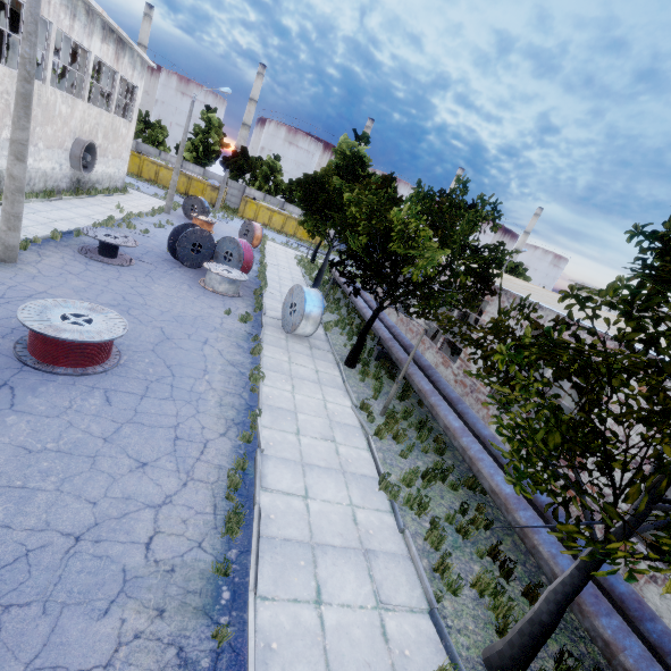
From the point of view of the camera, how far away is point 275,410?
9601mm

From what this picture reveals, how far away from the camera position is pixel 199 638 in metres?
4.42

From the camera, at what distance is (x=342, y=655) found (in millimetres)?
4878

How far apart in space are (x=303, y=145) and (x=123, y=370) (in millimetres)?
80559

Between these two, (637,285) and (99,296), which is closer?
(637,285)

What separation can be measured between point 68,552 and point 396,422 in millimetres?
8711

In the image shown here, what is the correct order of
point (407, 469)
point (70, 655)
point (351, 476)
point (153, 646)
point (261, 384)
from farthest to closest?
point (261, 384)
point (407, 469)
point (351, 476)
point (153, 646)
point (70, 655)

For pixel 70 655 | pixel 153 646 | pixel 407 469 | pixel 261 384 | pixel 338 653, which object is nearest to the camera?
pixel 70 655

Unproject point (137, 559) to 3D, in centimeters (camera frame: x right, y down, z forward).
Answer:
(-273, 308, 496)

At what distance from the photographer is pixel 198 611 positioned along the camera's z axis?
4.68 metres

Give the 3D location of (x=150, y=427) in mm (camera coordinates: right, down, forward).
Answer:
(-3750, 1858, 7289)

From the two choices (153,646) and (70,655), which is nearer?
(70,655)

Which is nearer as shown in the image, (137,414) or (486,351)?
(486,351)

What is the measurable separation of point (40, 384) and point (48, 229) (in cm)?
1170

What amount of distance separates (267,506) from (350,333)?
12.0 metres

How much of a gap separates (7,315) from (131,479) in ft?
20.2

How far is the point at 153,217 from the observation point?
26064 millimetres

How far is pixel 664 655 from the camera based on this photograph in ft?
18.6

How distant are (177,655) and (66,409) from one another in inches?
191

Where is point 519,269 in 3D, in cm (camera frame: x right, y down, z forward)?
(3307, -1188, 6599)

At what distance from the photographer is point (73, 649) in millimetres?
3877

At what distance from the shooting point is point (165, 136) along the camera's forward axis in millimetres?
57213

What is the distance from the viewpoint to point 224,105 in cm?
7650
